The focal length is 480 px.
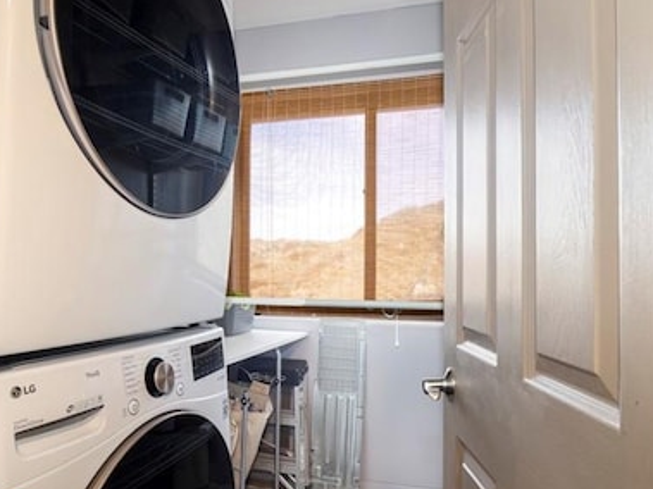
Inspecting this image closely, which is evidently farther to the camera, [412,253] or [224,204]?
[412,253]

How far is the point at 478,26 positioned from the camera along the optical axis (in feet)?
2.96

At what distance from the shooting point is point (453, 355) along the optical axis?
103 centimetres

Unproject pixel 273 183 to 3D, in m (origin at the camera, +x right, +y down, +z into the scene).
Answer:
(-0.31, -0.35, 2.82)

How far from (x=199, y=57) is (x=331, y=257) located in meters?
1.78

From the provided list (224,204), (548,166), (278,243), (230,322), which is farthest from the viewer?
(278,243)

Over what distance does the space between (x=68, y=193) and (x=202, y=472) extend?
0.64m

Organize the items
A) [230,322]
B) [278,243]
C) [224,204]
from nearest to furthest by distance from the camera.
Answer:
[224,204] → [230,322] → [278,243]

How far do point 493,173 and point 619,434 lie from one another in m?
0.47

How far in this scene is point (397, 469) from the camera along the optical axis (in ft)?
7.98

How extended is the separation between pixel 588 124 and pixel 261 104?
2.51 m

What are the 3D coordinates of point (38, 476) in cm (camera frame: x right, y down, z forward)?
(-40, 32, 65)

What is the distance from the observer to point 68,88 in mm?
694

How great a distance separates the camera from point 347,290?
268 centimetres

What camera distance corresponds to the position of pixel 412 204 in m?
2.59

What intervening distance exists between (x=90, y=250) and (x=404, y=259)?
2010mm

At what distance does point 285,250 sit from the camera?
9.14 feet

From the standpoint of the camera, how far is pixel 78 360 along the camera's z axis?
74 centimetres

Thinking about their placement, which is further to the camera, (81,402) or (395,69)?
(395,69)

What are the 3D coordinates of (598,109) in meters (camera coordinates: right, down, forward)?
(0.29, -0.14, 0.52)

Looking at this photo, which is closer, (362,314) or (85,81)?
(85,81)

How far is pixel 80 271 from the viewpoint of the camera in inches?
28.5

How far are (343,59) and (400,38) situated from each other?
0.31 meters
